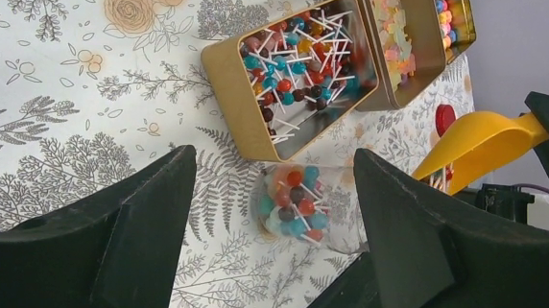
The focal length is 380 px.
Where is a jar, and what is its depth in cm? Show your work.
Location: (307, 202)
Edges: (311, 242), (314, 166)
Apparent size = √((314 - 311)² + (242 - 166)²) = 76 px
Real size ≈ 6.7 cm
Distance from the camera = focal length · real size / apparent size = 380 · 6.7 / 76 = 33.5 cm
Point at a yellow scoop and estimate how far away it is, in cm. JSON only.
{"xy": [484, 140], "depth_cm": 28.6}
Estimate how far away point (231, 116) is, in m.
0.334
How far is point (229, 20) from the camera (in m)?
0.354
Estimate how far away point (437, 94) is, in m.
0.685
